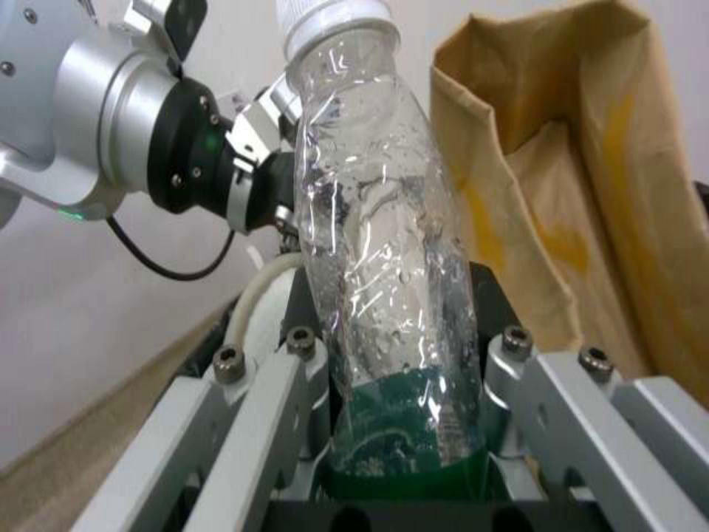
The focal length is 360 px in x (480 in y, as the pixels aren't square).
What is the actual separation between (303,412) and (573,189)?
7.45 inches

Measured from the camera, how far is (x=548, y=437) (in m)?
0.071

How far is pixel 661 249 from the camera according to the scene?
152mm

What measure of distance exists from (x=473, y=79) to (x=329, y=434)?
16.7 centimetres

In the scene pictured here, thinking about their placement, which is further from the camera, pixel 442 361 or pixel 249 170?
pixel 249 170

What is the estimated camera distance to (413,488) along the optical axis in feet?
0.273

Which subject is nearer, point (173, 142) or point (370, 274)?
point (370, 274)

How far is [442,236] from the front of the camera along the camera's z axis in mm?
100

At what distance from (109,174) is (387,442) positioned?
24.8 centimetres

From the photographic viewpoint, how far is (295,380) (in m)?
0.075

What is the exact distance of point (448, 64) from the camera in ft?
0.610

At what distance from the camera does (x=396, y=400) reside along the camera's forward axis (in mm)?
86

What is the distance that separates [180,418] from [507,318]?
0.081 m

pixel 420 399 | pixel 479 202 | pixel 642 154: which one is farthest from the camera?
pixel 479 202

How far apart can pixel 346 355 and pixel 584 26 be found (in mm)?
160

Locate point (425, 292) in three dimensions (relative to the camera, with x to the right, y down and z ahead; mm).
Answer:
(18, 5, 93)

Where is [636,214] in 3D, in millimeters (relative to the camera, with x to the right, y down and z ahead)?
(125, -17, 160)

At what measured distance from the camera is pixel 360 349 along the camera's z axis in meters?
0.091

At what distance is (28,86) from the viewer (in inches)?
8.63

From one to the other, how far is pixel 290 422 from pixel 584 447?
52 millimetres

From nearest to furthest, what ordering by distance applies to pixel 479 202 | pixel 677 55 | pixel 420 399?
pixel 420 399, pixel 479 202, pixel 677 55

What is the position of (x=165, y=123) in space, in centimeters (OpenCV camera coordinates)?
(-12.2, -6.9, 23.1)

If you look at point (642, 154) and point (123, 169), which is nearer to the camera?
point (642, 154)
